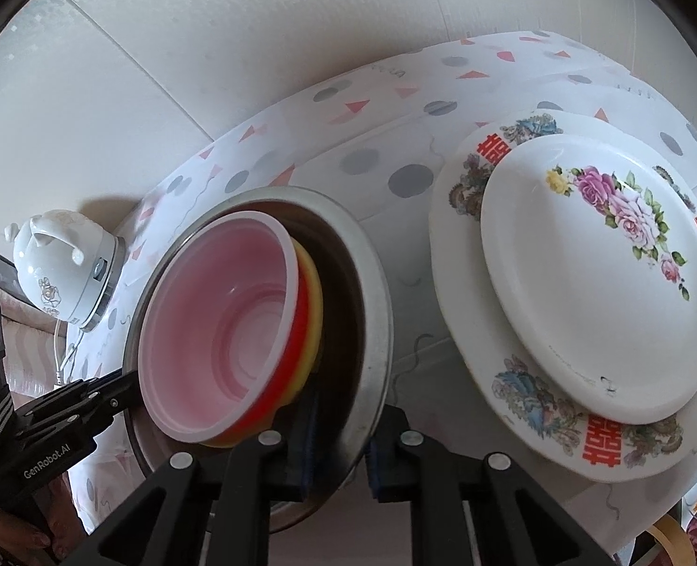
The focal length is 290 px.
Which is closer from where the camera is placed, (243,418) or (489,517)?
(489,517)

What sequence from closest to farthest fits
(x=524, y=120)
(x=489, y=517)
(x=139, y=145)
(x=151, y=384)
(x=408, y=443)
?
(x=489, y=517)
(x=408, y=443)
(x=151, y=384)
(x=524, y=120)
(x=139, y=145)

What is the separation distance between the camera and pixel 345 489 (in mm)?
106

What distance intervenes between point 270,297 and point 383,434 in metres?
0.081

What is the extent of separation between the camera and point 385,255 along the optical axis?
15.2 cm

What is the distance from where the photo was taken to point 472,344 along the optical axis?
8.9 centimetres

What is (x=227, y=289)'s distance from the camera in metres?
0.126

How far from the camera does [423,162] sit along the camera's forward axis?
172 mm

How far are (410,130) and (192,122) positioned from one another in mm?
257

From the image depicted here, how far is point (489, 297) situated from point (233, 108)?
33.6 cm

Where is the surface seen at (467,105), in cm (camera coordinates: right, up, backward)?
(9.5, 14.3, -18.5)

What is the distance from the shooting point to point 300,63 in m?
0.261

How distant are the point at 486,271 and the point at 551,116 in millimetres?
116

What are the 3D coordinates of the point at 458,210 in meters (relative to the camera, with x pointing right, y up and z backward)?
(0.047, 0.031, -0.114)

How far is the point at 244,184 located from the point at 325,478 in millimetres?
234

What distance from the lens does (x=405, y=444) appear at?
69 millimetres

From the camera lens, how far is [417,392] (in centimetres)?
11.7

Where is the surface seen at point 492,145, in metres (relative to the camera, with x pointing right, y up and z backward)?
(0.073, 0.071, -0.122)

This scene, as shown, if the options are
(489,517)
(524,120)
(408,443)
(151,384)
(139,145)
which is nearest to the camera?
(489,517)

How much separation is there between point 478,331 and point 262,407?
0.249 feet

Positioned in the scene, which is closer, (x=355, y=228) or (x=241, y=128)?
(x=355, y=228)

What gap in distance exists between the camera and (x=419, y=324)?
130 mm

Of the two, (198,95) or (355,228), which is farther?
(198,95)
